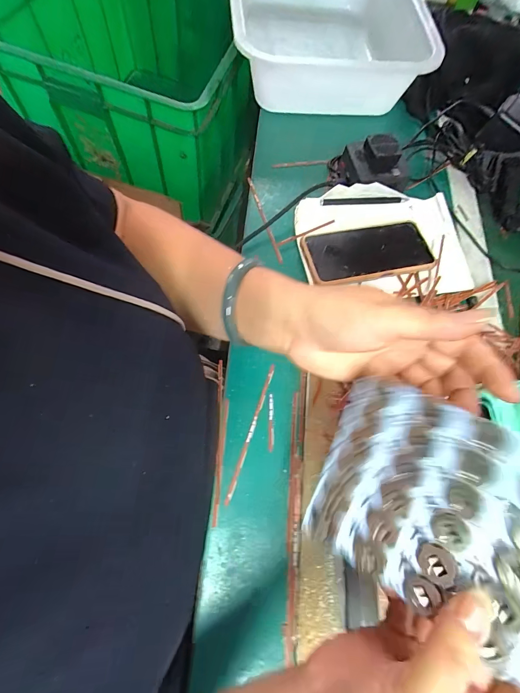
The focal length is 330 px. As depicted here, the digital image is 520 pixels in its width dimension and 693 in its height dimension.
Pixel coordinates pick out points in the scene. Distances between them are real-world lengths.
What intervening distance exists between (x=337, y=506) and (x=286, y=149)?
0.64 m

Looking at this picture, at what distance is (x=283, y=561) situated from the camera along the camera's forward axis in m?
0.29

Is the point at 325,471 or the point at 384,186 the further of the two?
the point at 384,186

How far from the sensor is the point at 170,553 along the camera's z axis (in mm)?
291

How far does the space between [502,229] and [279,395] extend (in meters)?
0.43

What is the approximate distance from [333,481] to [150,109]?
26.60 inches

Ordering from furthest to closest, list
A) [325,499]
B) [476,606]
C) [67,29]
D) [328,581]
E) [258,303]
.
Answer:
[67,29] → [328,581] → [258,303] → [325,499] → [476,606]

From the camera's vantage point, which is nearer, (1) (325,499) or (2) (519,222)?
(1) (325,499)

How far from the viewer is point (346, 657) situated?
0.576 ft

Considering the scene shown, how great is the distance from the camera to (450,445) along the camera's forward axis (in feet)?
0.61

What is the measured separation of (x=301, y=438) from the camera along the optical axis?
1.112 feet

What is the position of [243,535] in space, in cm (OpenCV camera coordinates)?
(-1.5, 17.5, 30.4)

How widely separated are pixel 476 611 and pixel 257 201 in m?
0.46

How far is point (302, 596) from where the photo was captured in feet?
0.93

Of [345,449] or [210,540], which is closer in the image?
[345,449]

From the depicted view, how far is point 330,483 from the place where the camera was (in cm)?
21.1

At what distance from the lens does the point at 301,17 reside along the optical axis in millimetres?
614

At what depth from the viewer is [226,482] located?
316 millimetres

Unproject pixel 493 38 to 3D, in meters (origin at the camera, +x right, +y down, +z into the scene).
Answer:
(0.393, -0.519, 0.552)

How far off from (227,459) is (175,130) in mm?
600

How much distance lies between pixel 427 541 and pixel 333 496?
0.05 meters

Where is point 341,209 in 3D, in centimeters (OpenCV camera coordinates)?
(11.1, -18.8, 44.9)

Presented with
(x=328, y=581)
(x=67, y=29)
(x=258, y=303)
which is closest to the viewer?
(x=258, y=303)
